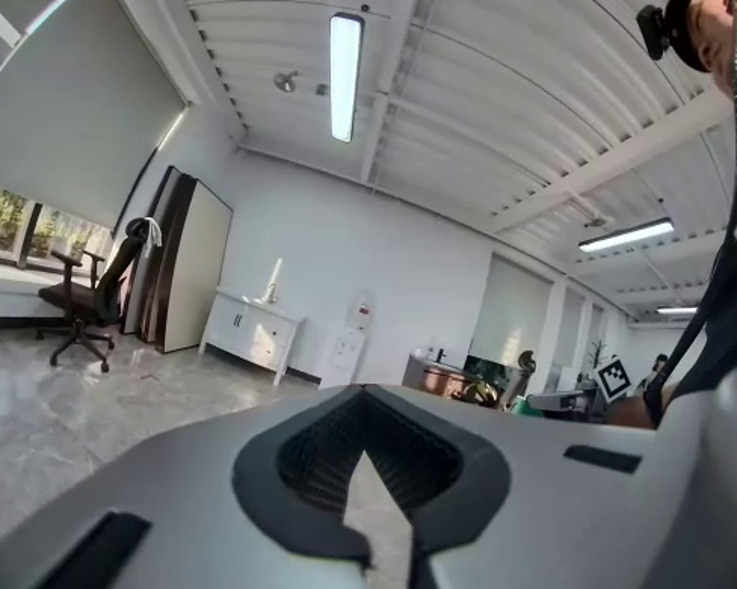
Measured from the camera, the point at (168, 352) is 188 cm away.
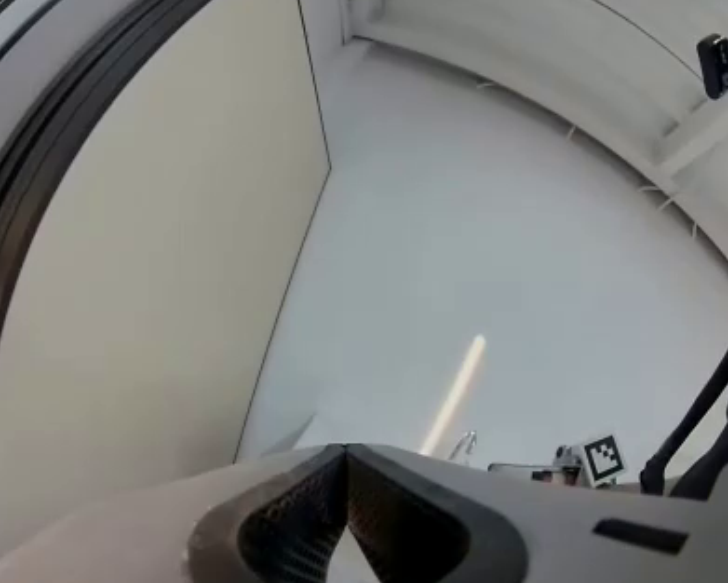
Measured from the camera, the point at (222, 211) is 58 cm away.
